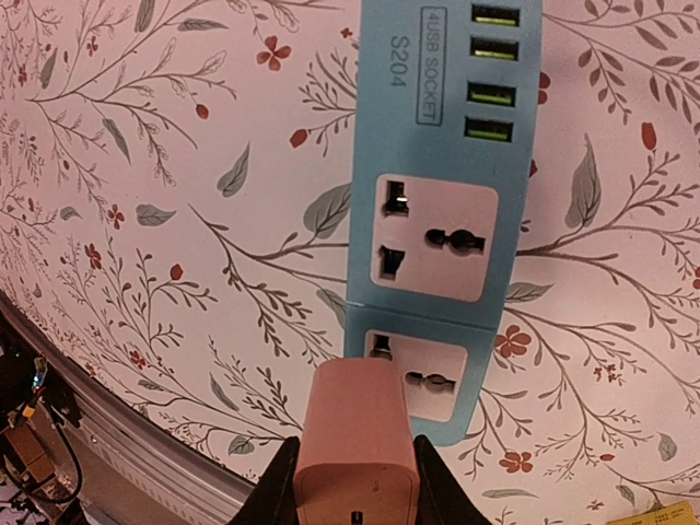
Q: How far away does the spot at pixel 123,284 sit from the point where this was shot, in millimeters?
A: The range from the camera to the spot at pixel 123,284 is 203 mm.
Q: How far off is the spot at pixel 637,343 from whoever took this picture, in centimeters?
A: Seen from the camera, the spot at pixel 637,343 lies at a depth of 11.9 cm.
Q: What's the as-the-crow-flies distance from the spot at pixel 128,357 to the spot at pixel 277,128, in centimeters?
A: The spot at pixel 128,357 and the spot at pixel 277,128 are 20.0 cm apart.
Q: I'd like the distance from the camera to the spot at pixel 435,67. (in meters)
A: In camera coordinates, the spot at pixel 435,67 has a depth of 0.086 m.
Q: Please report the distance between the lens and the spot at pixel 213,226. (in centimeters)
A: The spot at pixel 213,226 lies at roughly 16.4 cm from the camera.
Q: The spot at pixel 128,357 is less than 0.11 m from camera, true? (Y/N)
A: N
